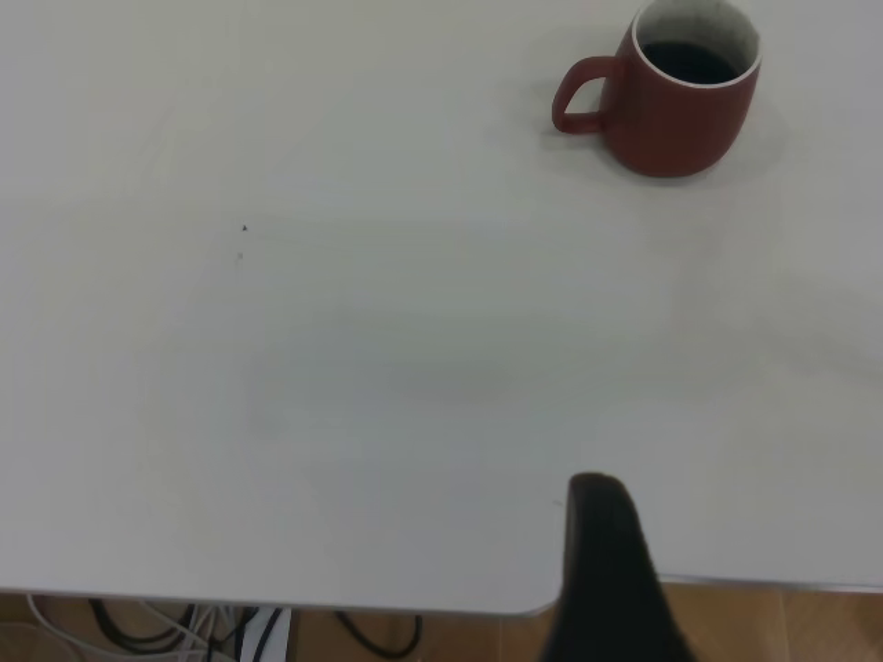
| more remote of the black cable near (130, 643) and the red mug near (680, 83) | The black cable. |
